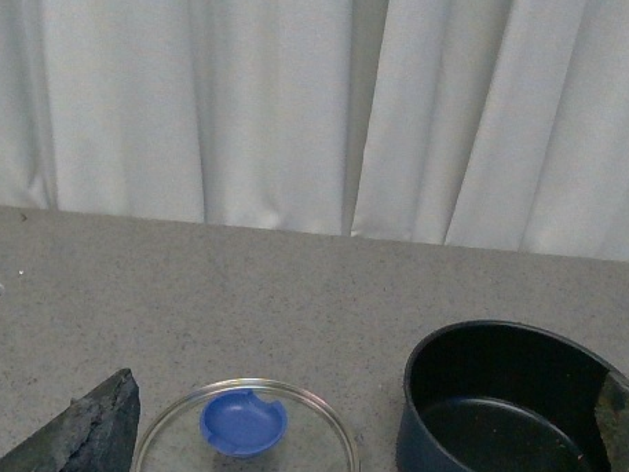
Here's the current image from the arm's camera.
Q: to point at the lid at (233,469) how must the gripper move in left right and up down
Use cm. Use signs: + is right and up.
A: [-7.0, -25.7]
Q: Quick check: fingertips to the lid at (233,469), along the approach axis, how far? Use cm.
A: 21.1
